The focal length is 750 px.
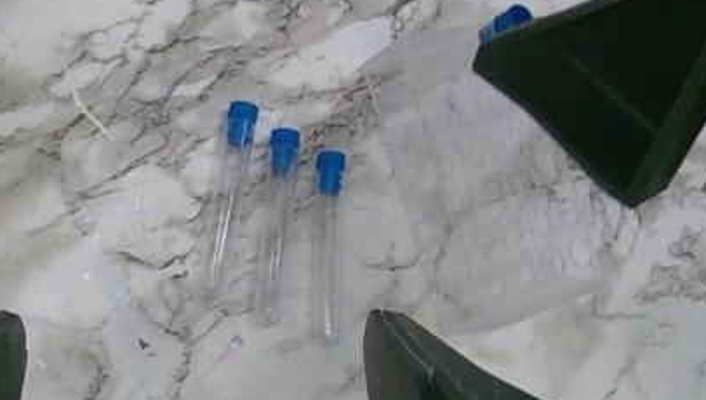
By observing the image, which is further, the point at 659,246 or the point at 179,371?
the point at 659,246

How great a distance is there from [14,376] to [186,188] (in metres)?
0.177

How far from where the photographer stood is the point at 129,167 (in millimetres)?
293

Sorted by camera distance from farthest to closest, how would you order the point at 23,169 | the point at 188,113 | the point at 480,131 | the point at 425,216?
the point at 480,131 > the point at 425,216 > the point at 188,113 > the point at 23,169

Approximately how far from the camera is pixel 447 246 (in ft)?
1.207

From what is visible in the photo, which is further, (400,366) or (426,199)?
(426,199)

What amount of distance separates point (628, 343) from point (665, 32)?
23.7 centimetres

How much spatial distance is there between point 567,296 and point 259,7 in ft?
0.690

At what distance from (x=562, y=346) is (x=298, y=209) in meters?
0.158

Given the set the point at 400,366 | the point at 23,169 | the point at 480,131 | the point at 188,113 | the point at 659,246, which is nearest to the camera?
the point at 400,366

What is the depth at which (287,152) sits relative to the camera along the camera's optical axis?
32.1cm

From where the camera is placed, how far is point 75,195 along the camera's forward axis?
27.9 centimetres

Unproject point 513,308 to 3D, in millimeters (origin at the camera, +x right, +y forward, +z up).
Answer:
(76, 380, -53)

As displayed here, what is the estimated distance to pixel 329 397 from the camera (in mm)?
319

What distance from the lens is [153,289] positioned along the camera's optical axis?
0.288m

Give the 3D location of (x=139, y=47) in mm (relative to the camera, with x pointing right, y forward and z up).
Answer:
(-89, 306, 63)

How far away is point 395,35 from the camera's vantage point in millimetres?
379

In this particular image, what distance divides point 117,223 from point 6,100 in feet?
0.208

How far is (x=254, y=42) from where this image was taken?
336mm

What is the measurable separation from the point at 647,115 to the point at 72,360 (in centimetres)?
20.7

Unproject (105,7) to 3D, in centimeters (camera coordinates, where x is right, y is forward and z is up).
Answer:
(-10.3, 30.2, 7.9)

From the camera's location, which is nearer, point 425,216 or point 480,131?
point 425,216

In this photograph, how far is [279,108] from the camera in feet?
1.102
